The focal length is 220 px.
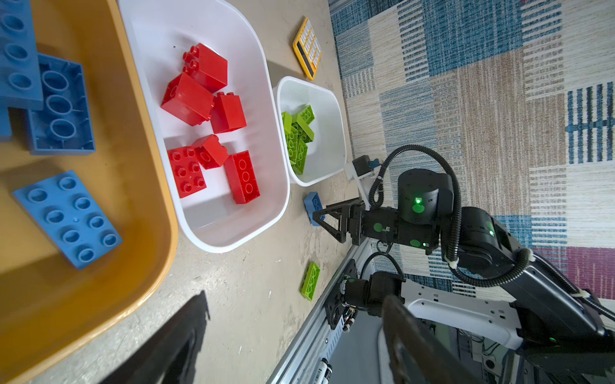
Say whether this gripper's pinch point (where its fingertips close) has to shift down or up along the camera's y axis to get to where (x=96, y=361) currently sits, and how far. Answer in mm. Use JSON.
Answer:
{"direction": "down", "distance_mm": 86}

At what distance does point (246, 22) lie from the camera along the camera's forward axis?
0.857 feet

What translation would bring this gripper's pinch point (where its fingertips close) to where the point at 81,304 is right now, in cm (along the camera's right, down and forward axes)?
(-15.4, 3.0, 6.1)

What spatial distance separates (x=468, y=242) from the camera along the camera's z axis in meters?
0.300

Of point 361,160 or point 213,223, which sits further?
point 361,160

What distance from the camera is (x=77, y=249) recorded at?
15.9 cm

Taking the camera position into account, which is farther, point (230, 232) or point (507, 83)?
point (507, 83)

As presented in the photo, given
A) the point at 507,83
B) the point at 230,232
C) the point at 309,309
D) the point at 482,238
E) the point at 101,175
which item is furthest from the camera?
the point at 507,83

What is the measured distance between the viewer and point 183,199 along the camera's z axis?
0.806 ft

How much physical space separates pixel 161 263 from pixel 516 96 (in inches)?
31.76

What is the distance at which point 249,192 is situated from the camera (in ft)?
0.997

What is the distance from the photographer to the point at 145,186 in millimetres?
177

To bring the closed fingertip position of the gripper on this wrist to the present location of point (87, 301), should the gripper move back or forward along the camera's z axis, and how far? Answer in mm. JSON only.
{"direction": "forward", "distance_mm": 63}

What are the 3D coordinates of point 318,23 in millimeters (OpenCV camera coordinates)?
(67, -426, 604)

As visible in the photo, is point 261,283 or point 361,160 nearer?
point 261,283

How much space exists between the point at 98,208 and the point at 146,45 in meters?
0.165

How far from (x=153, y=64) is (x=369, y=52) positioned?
2.206 feet

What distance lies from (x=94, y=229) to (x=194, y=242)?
7.3 centimetres

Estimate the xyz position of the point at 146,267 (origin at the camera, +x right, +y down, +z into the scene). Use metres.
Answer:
(-0.119, 0.061, 0.173)

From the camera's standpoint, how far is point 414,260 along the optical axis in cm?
76.7

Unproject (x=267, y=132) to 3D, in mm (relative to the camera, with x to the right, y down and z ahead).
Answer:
(-40, -70, 307)

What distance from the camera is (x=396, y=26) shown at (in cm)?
64.3

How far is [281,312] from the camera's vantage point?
1.221 feet

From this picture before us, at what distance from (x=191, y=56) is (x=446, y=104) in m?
0.677

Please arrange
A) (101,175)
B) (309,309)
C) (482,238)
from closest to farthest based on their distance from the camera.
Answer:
(101,175)
(482,238)
(309,309)

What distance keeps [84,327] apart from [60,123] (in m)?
0.134

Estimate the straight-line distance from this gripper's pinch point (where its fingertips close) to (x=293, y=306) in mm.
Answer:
346
